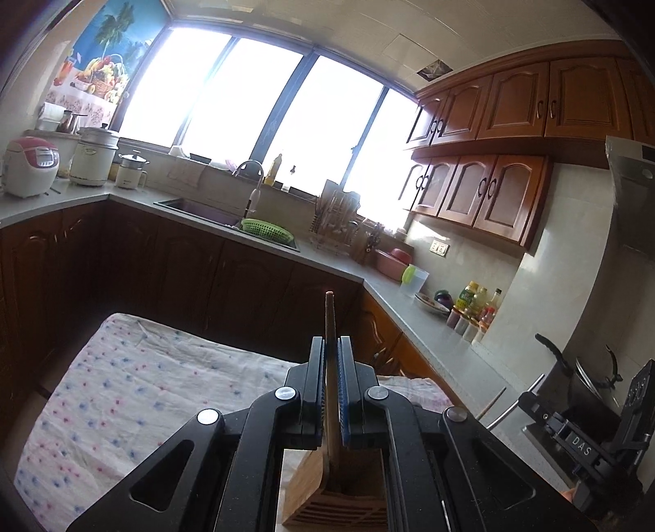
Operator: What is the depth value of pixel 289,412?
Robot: 6.8 centimetres
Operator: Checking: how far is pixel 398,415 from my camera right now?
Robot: 6.2 centimetres
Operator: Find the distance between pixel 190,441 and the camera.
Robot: 5.2 centimetres
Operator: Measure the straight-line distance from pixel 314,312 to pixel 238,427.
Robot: 106.0 centimetres
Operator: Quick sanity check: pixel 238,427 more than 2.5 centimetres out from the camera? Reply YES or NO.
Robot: YES
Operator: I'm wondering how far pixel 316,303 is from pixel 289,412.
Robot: 104.1 centimetres
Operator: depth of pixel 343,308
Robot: 114.2 centimetres
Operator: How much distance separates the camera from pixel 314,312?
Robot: 111.2 centimetres
